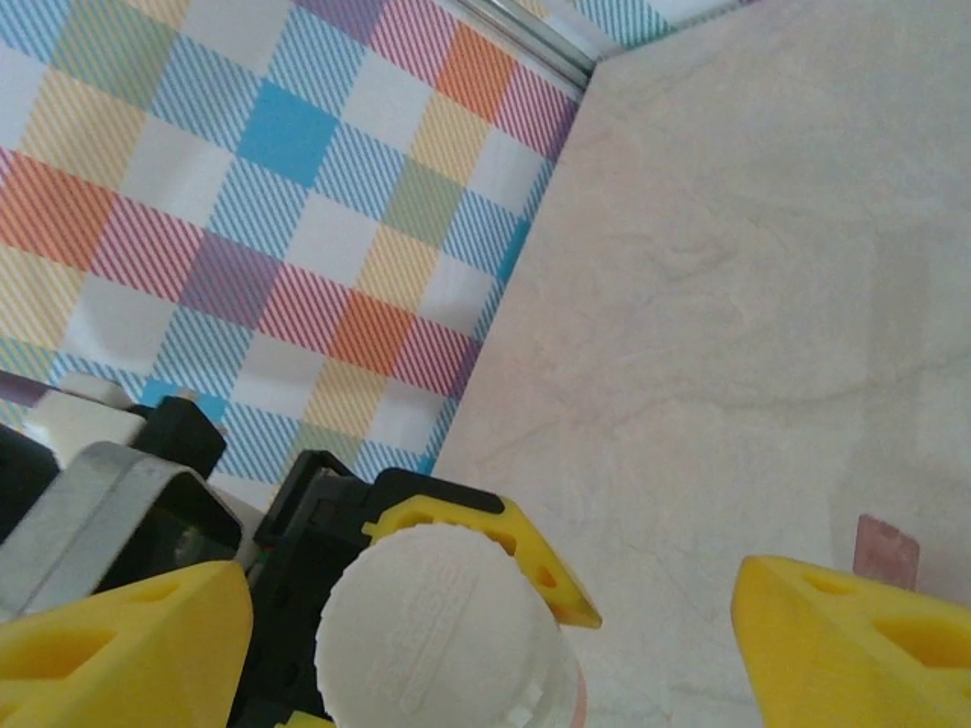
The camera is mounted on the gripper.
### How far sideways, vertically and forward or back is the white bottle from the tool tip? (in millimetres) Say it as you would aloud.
left by eight millimetres, then down by eleven millimetres, then forward by zero millimetres

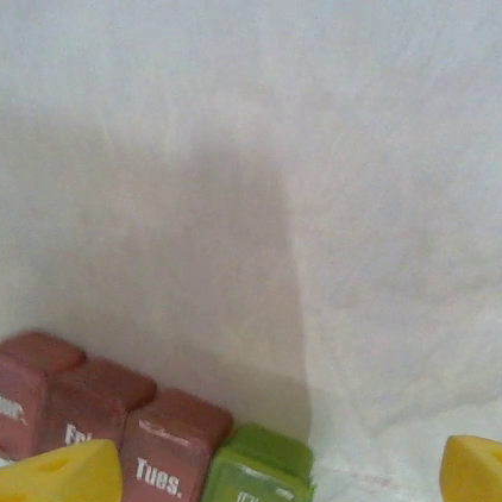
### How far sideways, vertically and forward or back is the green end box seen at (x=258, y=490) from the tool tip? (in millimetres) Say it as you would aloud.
left by five millimetres, then down by thirty-five millimetres, then forward by twenty-three millimetres

